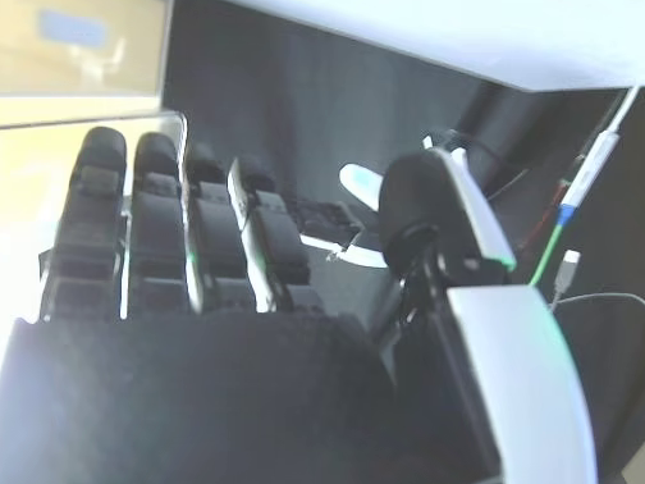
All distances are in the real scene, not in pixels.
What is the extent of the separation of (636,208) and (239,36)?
82.3cm

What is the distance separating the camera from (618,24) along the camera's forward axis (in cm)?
25.2

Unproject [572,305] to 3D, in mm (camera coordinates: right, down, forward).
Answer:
(540, 137, 888)

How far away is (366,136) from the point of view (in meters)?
0.74

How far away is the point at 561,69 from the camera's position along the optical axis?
43.5 cm

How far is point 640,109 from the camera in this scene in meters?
0.75

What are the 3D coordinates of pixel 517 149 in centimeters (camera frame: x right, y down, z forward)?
(34.7, -16.5, 74.6)

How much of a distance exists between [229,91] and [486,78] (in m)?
0.44

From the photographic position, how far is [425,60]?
701 millimetres

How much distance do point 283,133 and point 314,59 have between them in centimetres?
13.4

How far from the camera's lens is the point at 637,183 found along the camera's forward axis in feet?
2.63

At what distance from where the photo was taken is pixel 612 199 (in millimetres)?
811

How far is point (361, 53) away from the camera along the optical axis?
0.70m

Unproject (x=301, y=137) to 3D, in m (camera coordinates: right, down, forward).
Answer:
(-0.039, -0.188, 0.748)

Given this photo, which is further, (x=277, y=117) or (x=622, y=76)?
(x=277, y=117)

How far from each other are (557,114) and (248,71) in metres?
0.54

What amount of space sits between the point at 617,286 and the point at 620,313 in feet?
0.23

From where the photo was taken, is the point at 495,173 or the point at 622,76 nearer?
the point at 622,76

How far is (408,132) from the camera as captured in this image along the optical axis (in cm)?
74.1

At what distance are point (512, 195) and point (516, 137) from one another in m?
0.10
